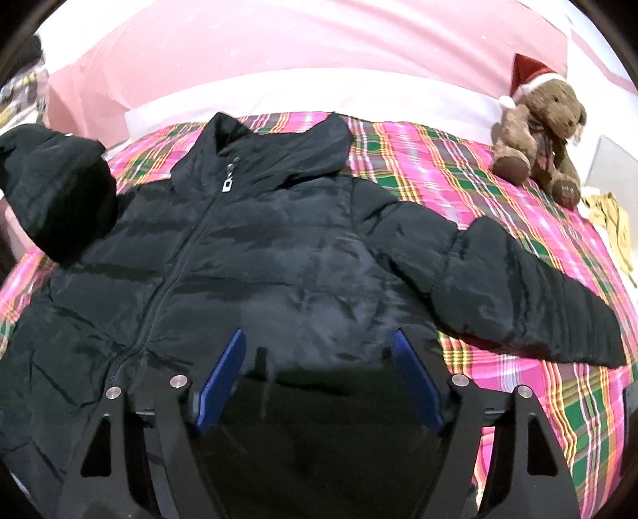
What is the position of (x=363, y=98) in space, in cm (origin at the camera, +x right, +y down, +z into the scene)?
(13.8, -51.1, 60.2)

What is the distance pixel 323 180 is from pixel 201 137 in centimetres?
27.2

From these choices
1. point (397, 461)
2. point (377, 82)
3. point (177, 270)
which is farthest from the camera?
point (377, 82)

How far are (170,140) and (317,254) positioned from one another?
65.8cm

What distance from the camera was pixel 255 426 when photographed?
11.1cm

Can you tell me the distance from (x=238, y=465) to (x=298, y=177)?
0.298 meters

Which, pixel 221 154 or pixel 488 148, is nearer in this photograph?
pixel 221 154

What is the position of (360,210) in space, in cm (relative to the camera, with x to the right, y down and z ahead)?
(4.8, -6.3, 26.3)

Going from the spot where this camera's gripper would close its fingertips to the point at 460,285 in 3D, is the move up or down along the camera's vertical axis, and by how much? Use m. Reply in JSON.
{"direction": "up", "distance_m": 0.022}

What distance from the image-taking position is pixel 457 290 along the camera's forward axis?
0.566 ft

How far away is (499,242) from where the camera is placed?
206 millimetres

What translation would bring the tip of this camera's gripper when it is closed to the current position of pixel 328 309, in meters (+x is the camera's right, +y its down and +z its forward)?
(0.007, -0.007, 0.047)

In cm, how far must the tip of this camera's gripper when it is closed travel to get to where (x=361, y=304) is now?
6.1

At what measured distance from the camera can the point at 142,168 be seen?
0.457 metres

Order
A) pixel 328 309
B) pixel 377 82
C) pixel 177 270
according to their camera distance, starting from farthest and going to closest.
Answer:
pixel 377 82
pixel 177 270
pixel 328 309

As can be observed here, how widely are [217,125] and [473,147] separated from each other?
0.677 m

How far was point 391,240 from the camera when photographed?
0.718 ft

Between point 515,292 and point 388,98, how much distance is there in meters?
0.677

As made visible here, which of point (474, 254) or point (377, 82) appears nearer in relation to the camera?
point (474, 254)

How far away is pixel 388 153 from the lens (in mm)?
484

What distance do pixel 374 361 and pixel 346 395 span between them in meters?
0.030

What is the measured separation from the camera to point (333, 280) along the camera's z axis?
0.196 m

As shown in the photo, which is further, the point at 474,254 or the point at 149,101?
the point at 149,101

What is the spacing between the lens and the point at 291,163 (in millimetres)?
299

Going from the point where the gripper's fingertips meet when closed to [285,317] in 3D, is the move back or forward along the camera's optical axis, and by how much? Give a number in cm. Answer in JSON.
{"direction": "forward", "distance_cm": 4.0}

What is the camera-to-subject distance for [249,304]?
0.176 m

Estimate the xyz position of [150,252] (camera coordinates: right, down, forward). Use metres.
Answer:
(-0.180, -0.017, 0.221)
